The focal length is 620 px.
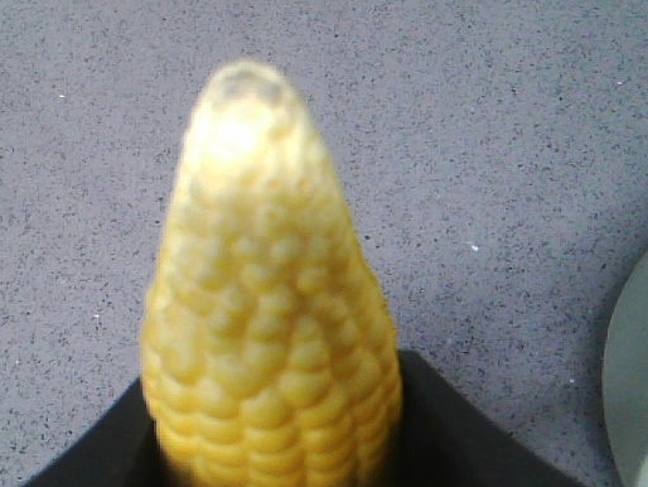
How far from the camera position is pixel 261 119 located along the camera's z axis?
76 mm

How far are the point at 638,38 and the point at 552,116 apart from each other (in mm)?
83

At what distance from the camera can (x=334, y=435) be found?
85mm

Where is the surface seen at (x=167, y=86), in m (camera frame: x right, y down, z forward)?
(-0.118, -0.118, 0.460)

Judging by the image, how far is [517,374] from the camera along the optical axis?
0.353 metres

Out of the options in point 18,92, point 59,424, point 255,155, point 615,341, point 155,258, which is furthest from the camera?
point 18,92

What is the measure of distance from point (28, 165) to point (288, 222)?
428 mm

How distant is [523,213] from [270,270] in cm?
33.9

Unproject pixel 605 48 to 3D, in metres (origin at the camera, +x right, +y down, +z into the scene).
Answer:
(0.186, -0.130, 0.432)

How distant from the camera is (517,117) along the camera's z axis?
16.45 inches

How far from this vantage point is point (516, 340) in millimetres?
360

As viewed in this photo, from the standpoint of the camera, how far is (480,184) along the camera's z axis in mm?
401

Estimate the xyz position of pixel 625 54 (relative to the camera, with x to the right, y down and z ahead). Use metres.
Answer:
(0.197, -0.124, 0.428)

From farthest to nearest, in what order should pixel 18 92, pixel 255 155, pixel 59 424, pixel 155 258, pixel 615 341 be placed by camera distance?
pixel 18 92, pixel 155 258, pixel 59 424, pixel 615 341, pixel 255 155

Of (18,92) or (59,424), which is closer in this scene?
(59,424)

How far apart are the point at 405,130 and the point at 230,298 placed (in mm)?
362

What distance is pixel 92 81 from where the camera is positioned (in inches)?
18.49

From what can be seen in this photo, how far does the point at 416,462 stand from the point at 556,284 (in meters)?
0.314

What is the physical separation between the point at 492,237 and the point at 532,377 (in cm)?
8.5

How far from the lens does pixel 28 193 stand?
435 mm

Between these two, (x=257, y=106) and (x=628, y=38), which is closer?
(x=257, y=106)

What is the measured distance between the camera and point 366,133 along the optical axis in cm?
42.6
